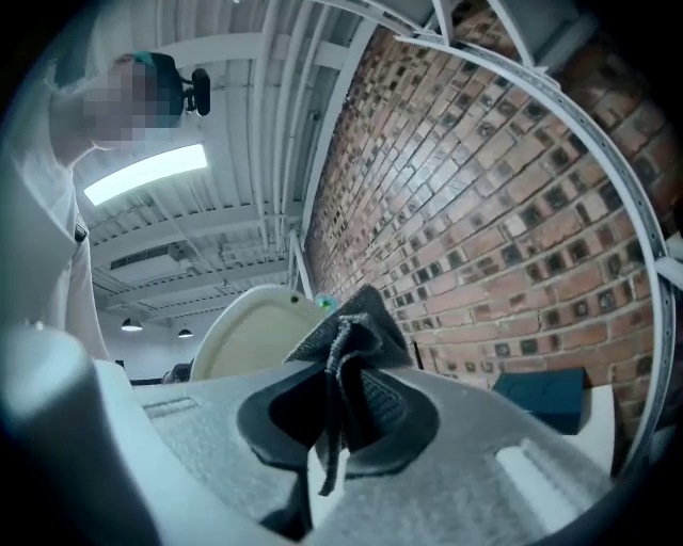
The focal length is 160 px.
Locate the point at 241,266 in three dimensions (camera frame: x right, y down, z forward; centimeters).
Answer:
(-227.6, -17.7, 327.0)

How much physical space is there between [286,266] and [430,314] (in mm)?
3490

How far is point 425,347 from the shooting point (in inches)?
23.27

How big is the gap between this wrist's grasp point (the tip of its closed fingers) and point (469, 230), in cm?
48.1

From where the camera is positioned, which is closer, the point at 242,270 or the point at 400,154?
the point at 400,154

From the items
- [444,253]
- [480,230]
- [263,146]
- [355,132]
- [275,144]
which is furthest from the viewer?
[263,146]

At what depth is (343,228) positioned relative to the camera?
3.558ft

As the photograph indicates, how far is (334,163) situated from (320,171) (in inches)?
11.47

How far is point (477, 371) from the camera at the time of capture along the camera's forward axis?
38.3 cm

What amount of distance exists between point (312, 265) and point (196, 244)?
2.009 meters

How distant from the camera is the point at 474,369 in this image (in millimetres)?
394

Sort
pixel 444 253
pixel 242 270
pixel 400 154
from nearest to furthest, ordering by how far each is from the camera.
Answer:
pixel 444 253 < pixel 400 154 < pixel 242 270

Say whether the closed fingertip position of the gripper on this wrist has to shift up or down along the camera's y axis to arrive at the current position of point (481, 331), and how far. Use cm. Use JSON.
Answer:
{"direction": "down", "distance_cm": 11.6}

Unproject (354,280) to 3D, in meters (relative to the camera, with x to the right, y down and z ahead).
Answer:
(0.077, 0.047, 1.059)

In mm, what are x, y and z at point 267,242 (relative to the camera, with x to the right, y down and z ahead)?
(-1140, -472, 2272)

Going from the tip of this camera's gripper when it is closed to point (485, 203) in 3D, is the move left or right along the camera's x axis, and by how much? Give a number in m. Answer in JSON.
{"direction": "right", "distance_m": 0.373}

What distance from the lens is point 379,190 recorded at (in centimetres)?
67.8

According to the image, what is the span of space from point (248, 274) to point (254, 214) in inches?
73.32

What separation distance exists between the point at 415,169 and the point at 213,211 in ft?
7.711

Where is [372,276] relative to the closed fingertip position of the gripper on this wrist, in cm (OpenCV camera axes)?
(16.8, -3.8, 75.2)

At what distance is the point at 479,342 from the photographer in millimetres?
380

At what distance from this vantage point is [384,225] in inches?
27.49

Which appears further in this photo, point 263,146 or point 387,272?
point 263,146

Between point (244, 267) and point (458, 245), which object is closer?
point (458, 245)

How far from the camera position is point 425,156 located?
433mm

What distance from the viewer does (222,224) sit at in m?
1.699

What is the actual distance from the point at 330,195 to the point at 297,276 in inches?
101.14
